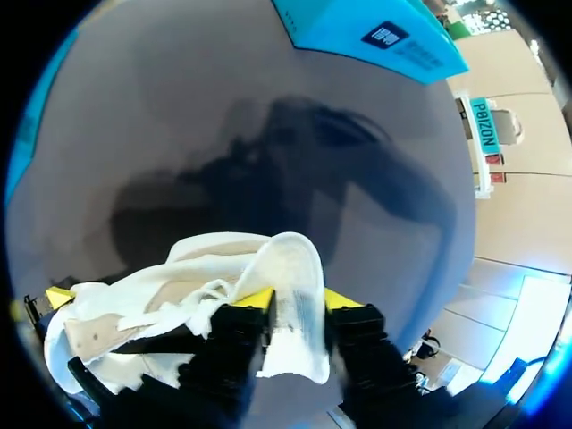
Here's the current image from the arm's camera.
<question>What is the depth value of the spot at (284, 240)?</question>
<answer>4.4 in</answer>
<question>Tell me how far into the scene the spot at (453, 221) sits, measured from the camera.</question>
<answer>14.1 in</answer>
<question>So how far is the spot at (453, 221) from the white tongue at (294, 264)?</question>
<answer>18.3 in</answer>
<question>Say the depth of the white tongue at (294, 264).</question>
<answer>4.5 in</answer>
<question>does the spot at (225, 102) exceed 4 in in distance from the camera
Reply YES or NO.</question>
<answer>YES</answer>
